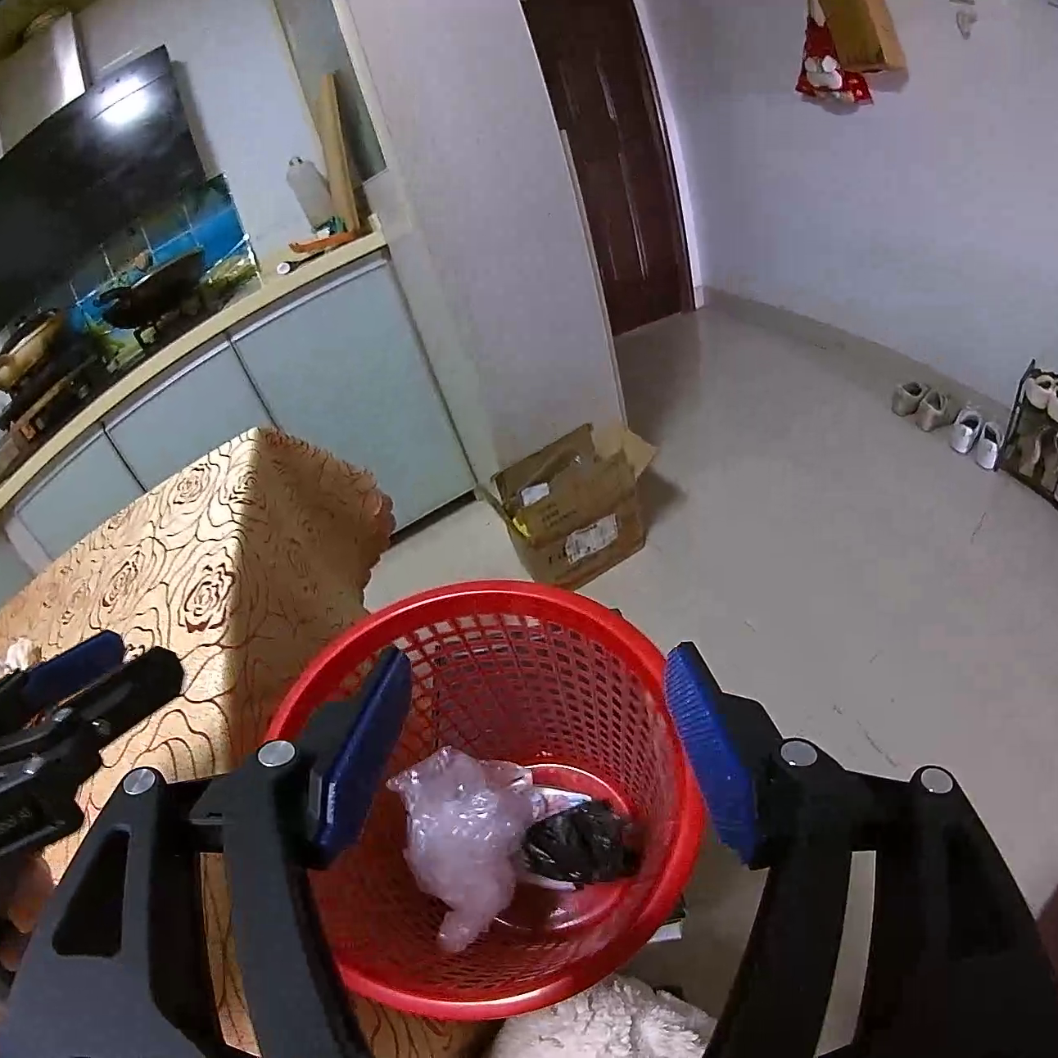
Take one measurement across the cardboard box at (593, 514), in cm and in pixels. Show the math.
Real size ≈ 29.9 cm
Edge pixels: (553, 443), (620, 561)
Apparent size = √((620 - 553)² + (561 - 443)²) = 136 px
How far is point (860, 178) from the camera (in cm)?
106.9
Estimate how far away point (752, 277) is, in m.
1.786
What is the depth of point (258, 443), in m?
0.482
